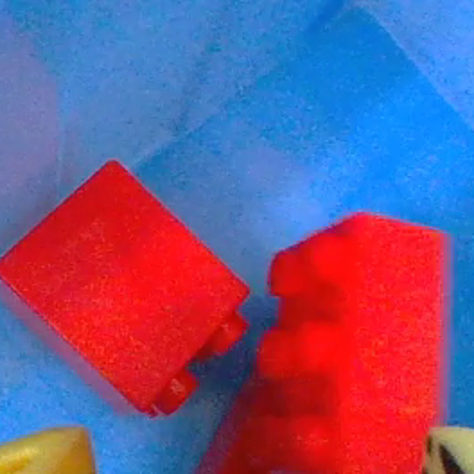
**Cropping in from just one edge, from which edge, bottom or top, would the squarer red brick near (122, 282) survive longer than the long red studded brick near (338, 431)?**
Bottom

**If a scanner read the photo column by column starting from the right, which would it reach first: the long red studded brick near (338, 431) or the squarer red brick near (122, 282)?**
The long red studded brick

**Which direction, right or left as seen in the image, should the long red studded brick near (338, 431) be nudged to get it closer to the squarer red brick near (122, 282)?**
Left

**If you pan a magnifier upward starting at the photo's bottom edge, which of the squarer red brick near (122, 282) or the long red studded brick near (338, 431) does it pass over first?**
The long red studded brick

